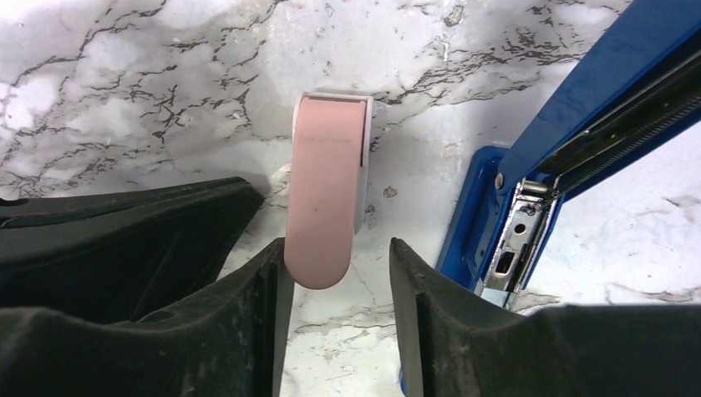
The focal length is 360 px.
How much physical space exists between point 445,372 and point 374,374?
16.2 centimetres

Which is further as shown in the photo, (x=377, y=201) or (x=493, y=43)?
(x=377, y=201)

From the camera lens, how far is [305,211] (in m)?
0.12

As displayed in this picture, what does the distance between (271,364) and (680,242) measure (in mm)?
180

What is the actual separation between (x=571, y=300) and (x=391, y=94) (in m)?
0.13

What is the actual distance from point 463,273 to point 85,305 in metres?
0.14

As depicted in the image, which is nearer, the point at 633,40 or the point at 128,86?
the point at 633,40

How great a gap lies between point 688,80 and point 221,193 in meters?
0.14

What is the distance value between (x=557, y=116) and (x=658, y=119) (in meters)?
0.02

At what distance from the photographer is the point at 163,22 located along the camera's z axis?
0.451 feet

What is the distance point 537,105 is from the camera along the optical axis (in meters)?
0.14

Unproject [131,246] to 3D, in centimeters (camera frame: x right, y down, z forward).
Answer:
(-7.3, 1.6, 12.0)

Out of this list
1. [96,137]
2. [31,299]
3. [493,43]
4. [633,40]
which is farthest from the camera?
[96,137]

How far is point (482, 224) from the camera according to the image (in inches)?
5.70

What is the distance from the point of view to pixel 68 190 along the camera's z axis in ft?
0.57

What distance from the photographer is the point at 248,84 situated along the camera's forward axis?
14.5 centimetres

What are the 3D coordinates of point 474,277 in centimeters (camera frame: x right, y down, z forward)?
(4.9, 3.1, 14.3)

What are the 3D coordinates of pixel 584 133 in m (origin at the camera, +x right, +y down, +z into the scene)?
(0.063, -0.017, 0.096)

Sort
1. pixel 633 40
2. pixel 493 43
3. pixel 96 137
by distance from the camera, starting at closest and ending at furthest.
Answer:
pixel 633 40 < pixel 493 43 < pixel 96 137

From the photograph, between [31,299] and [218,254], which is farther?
[218,254]

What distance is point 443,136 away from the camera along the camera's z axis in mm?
147

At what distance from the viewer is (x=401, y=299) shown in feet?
0.40

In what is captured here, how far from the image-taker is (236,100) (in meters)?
0.15
